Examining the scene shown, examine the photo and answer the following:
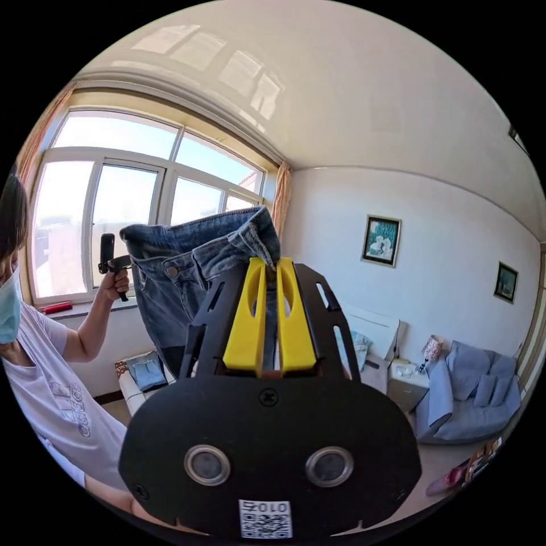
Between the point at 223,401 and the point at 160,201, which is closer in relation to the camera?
the point at 223,401

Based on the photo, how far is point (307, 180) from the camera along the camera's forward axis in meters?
2.45

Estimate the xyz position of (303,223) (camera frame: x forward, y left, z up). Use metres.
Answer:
(2.544, -0.525, 0.940)

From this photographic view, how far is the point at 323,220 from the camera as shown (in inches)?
92.95

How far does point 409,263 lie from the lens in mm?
1695

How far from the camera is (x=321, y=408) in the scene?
0.136 feet

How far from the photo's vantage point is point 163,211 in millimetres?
1545

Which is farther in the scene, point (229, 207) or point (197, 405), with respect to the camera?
point (229, 207)

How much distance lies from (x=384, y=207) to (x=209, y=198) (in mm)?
2503

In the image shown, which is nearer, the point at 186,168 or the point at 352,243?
the point at 186,168

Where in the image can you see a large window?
(125, 194)

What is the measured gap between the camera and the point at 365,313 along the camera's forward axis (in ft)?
6.63

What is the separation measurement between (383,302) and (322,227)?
1444mm

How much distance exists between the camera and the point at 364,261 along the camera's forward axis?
205.1 centimetres

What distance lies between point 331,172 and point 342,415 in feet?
9.82

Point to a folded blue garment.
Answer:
[147, 372]

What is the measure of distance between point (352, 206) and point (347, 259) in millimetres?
818

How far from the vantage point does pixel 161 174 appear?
1.35 metres

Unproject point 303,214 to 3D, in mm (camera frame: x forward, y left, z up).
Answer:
(2533, -529, 1090)

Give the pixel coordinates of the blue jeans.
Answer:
(187, 268)

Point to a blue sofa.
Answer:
(472, 398)
